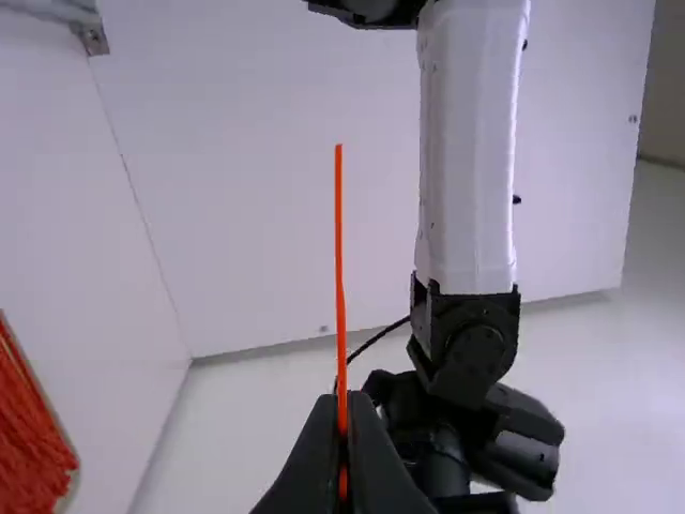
Q1. Find the depth of point 361,473.
A) 6.1 cm
B) 4.3 cm
A1. A) 6.1 cm

Q2. Find the depth of point 292,318.
A) 91.0 cm
B) 30.0 cm
C) 17.2 cm
D) 52.2 cm
A2. A) 91.0 cm

Q3. Find the depth of point 615,153.
A) 164.7 cm
B) 328.1 cm
C) 82.7 cm
A3. C) 82.7 cm

Q4. Find the depth of point 640,276.
A) 102.3 cm
B) 59.3 cm
C) 304.6 cm
D) 176.5 cm
A4. A) 102.3 cm

Q5. Find the depth of point 589,77.
A) 150.6 cm
B) 19.9 cm
C) 39.1 cm
D) 76.8 cm
A5. D) 76.8 cm

Q6. Find the depth of point 11,260.
A) 45.3 cm
B) 76.5 cm
A6. A) 45.3 cm

